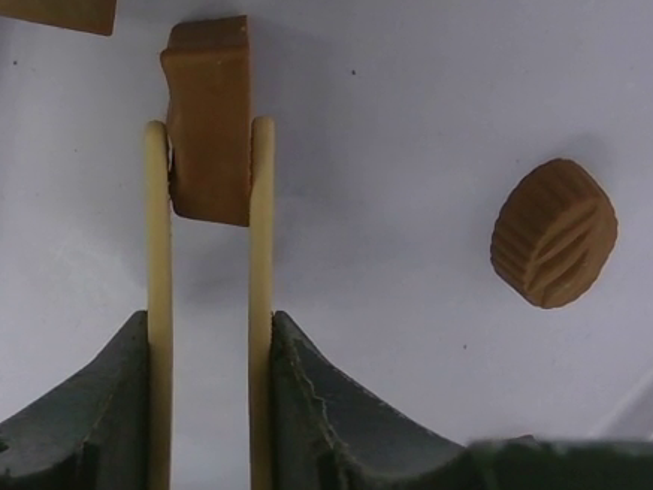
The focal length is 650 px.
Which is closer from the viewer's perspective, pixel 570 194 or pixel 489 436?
pixel 570 194

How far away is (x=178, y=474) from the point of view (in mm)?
199

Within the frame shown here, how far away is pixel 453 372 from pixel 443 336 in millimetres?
17

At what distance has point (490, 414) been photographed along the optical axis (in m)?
0.216

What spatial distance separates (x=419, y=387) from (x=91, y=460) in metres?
0.145

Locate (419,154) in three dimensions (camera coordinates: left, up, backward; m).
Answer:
(-0.020, 0.021, -0.153)

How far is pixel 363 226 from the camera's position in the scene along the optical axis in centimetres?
16.0

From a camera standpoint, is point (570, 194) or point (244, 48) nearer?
point (244, 48)

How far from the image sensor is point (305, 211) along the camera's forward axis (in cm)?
15.4

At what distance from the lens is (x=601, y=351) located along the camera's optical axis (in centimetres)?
20.9

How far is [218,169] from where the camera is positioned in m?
0.117

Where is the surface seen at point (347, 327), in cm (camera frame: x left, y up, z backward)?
(-0.5, -2.3, -17.9)

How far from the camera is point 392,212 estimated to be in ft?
0.526

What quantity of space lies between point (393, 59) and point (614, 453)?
11.2 centimetres

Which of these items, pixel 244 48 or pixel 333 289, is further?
pixel 333 289

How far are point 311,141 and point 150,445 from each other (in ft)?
0.237

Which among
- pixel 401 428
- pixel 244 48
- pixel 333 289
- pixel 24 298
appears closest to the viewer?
pixel 401 428

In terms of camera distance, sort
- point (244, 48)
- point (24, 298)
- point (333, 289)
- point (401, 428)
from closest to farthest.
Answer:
point (401, 428)
point (244, 48)
point (24, 298)
point (333, 289)

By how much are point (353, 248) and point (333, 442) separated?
9.2 cm

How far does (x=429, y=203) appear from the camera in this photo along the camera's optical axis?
16.1 centimetres

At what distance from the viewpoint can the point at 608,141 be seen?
16.4 centimetres

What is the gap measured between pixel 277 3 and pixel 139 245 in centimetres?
6.2

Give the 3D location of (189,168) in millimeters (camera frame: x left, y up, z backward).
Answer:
(26, 14, -117)
